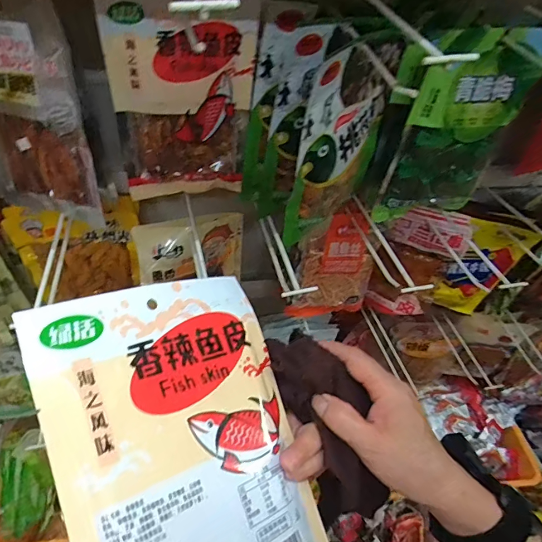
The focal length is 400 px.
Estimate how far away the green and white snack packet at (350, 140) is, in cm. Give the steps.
Endpoints: (356, 43), (299, 242)
Real size ~ 25.2 cm
Size in the image = sqrt((356 - 299)**2 + (242 - 43)**2) = 207 px
Distance from the camera = focal length * real size / size in the image = 400 * 25.2 / 207 = 48.7 cm
